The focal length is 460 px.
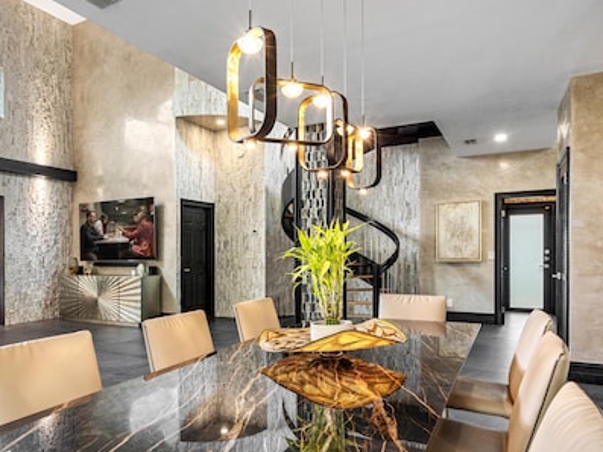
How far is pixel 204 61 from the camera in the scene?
3767 millimetres

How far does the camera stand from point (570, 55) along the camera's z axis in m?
3.85

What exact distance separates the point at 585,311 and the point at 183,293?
19.1 feet

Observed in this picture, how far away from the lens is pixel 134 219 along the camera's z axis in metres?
7.85

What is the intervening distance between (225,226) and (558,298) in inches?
215

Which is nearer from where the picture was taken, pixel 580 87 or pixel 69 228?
pixel 580 87

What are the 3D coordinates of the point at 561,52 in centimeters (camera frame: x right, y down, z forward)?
(197, -133, 379)

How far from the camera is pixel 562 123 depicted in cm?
497

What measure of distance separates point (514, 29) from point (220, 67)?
221cm

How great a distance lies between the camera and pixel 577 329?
421cm

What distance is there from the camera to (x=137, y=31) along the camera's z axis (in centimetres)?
319

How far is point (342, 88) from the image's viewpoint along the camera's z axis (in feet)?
14.6

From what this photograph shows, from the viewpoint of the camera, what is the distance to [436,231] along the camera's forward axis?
25.6ft

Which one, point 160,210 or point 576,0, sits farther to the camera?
point 160,210

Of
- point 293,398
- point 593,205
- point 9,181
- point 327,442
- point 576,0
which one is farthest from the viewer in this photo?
point 9,181

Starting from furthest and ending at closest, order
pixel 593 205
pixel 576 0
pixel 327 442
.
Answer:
pixel 593 205 → pixel 576 0 → pixel 327 442

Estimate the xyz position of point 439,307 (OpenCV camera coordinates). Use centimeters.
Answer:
(97, 59, 334)

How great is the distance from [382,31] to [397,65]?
2.21 feet

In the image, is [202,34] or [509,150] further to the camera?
[509,150]

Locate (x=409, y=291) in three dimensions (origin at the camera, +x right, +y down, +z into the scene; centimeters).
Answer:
(181, 114, 793)

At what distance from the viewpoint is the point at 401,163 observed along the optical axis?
8.18 m

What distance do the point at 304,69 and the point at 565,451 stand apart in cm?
367

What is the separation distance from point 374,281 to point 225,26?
4.93m
